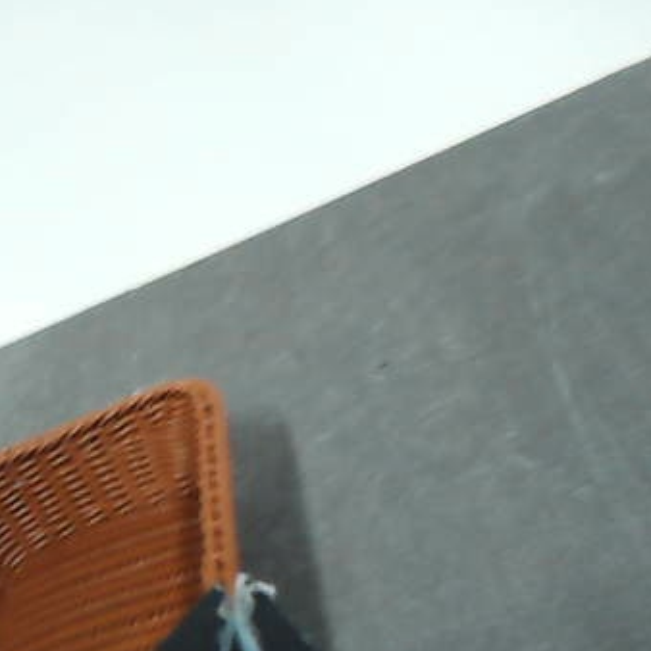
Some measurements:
I'd like the distance from the camera to the basket at (47, 596).
Answer: 0.458 m
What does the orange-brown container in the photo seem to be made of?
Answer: It seems to be made of woven wicker or wicker-look plastic.
How far should the hand move laterally to line up with the basket at (47, 596)?
Answer: left by 0.103 m
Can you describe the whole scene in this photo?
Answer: A tilted view shows a scuffed grey surface with a bright white area above it. An orange-brown woven basket is partly visible at the lower left, casting a shadow to its right. Dark gripper tips with some pale, frayed material between them poke in at the bottom.
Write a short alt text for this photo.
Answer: A woven orange-brown basket sits on a grey surface beside a bright white area, with dark gripper tips at the bottom edge.
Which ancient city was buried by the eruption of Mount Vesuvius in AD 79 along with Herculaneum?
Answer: Pompeii
